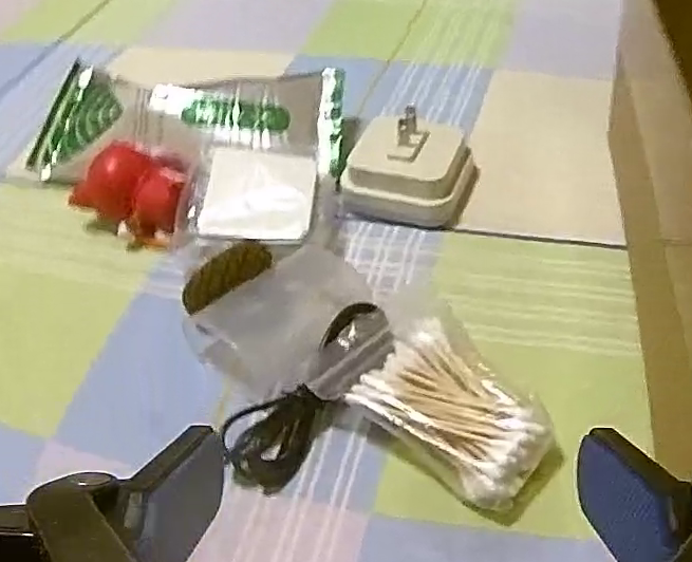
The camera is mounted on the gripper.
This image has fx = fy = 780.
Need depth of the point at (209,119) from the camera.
roughly 44.4 cm
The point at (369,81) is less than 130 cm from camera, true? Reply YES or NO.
YES
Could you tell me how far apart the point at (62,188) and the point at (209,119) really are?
roughly 10.7 cm
